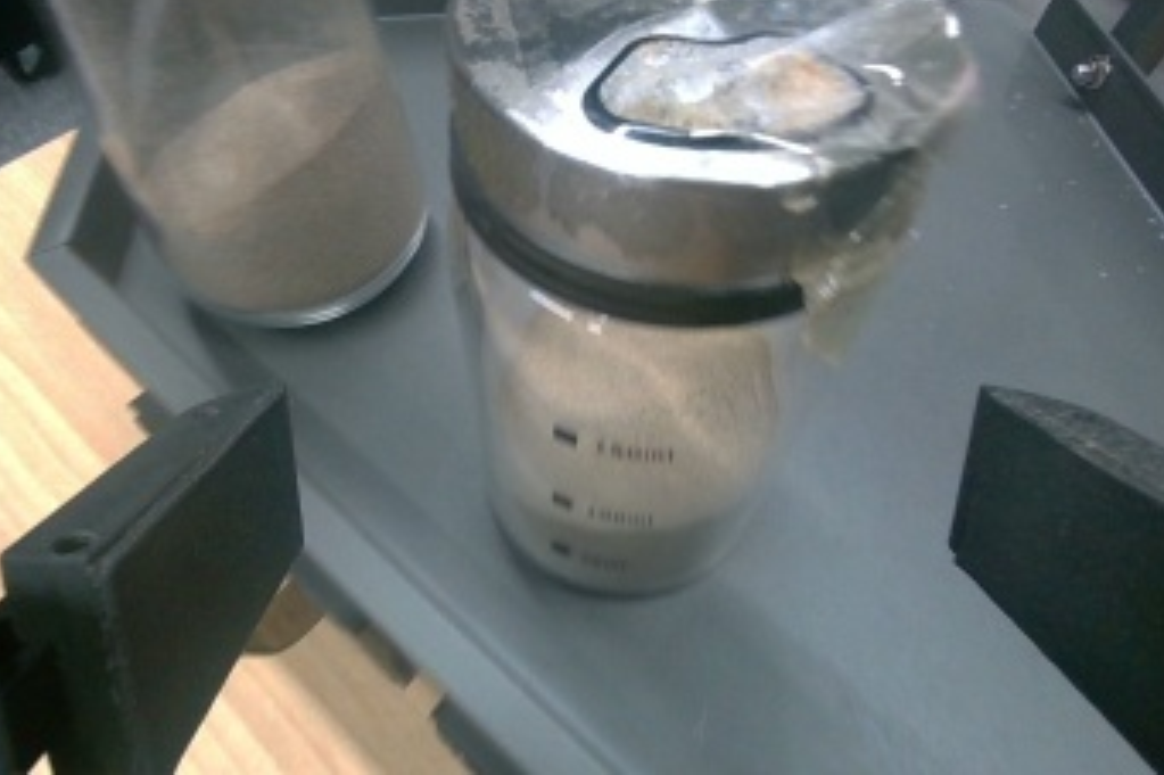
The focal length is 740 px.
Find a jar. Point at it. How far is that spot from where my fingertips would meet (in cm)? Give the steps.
Where the fingertips would meet: pixel (616, 422), depth ≈ 11.2 cm
Jar: pixel (261, 145), depth ≈ 13.9 cm
Ahead = object depth − fingertip depth = 13.9 − 11.2 = 2.7 cm
Right of the fingertips ≈ -6.5 cm
Down from the fingertips ≈ -5.0 cm
Distance = √(ahead² + right² + down²) = √(2.7² + (-6.5)² + (-5.0)²) = 8.6 cm
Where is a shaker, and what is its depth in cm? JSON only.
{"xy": [657, 298], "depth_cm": 8.0}
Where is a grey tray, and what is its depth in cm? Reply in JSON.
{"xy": [1035, 264], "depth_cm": 19.2}
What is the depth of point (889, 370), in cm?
17.4
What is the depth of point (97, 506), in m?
0.066
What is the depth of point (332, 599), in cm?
15.0
